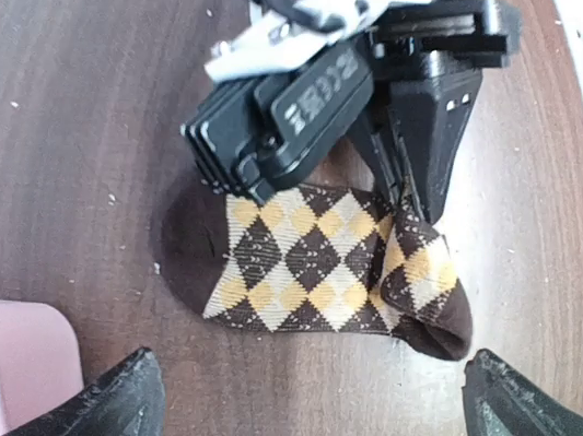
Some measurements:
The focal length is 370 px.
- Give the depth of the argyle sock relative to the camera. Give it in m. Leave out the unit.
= 0.182
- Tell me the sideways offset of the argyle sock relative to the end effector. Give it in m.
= 0.007 right
